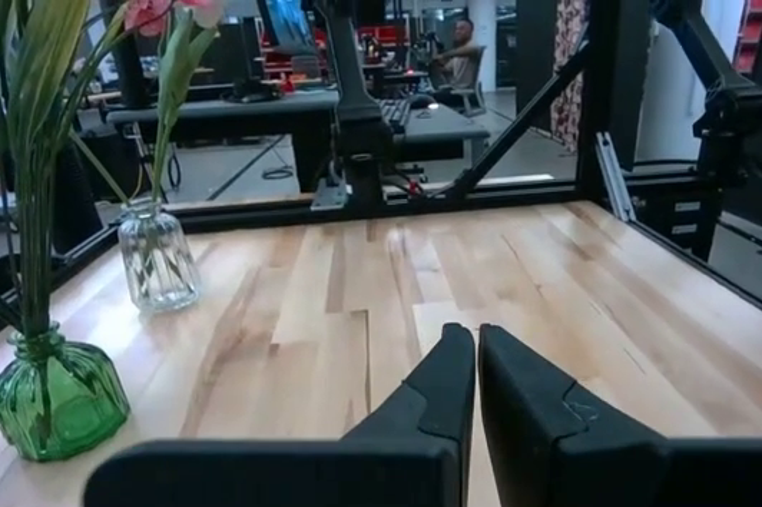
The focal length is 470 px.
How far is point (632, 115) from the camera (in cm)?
387.3
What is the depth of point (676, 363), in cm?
36.6
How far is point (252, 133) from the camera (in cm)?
99.5
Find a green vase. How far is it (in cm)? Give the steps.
Location: (55, 398)
Edge pixels: (31, 338), (78, 453)
Apparent size = √((78 - 31)² + (453 - 338)²) = 124 px
Real size ≈ 8.1 cm
Distance from the camera = focal length · real size / apparent size = 470 · 8.1 / 124 = 30.7 cm
